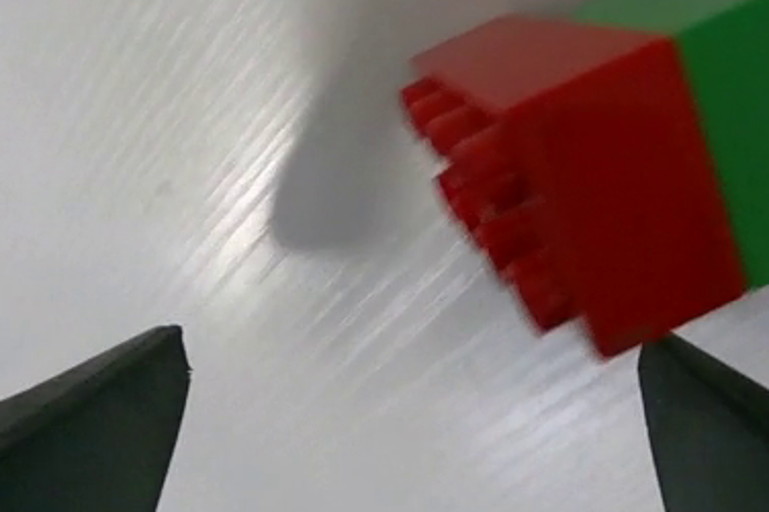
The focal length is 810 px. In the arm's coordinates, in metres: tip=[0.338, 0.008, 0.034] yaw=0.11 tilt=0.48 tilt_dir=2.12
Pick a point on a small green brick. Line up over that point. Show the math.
Small green brick: at (761, 31)
Going straight down, the gripper lands at: (435, 297)
Error right in the image ≈ 0.047 m
Error up in the image ≈ 0.065 m
Image right, in the arm's axes = (cos(yaw), sin(yaw)) = (cos(0.11), sin(0.11)) = (0.994, 0.110)
Image up, in the arm's axes = (-sin(yaw), cos(yaw)) = (-0.110, 0.994)
Move = error right × image right + error up × image up = 0.047 × (0.994, 0.110) + 0.065 × (-0.110, 0.994) = (0.040, 0.070) m
Target = tip + move = (0.338, 0.008) + (0.040, 0.070) = (0.378, 0.078) m
Length of the move = √(0.040² + 0.070²) = 0.081 m
Lined up before moving (within 0.02 m)? 0.081 ≥ 0.02, so no
